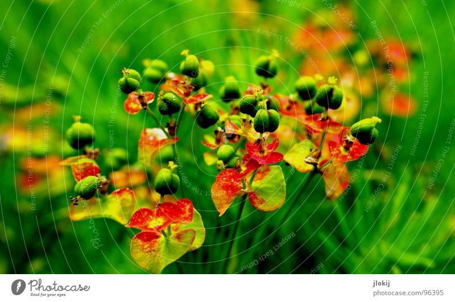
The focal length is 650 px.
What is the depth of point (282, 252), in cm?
12.0
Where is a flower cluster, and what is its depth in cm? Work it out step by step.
Location: (226, 151)
Edge pixels: (71, 198), (379, 119)
Apparent size = √((379 − 71)² + (198 − 119)²) = 318 px
Physical size ≈ 4.7 cm
Depth = focal length × physical size / apparent size = 650 × 4.7 / 318 = 9.6 cm
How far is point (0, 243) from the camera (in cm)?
12.5
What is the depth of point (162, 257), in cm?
9.3
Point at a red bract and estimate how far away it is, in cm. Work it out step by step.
Location: (169, 242)
Edge pixels: (132, 257), (197, 212)
Apparent size = √((197 − 132)² + (257 − 212)²) = 79 px
Physical size ≈ 1.1 cm
Depth = focal length × physical size / apparent size = 650 × 1.1 / 79 = 9.1 cm
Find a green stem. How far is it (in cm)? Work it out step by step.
Location: (236, 225)
Edge pixels: (222, 273), (254, 170)
Apparent size = √((254 − 222)² + (273 − 170)²) = 108 px
Physical size ≈ 1.6 cm
Depth = focal length × physical size / apparent size = 650 × 1.6 / 108 = 9.6 cm
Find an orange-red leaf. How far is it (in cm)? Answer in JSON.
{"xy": [106, 207], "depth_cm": 9.7}
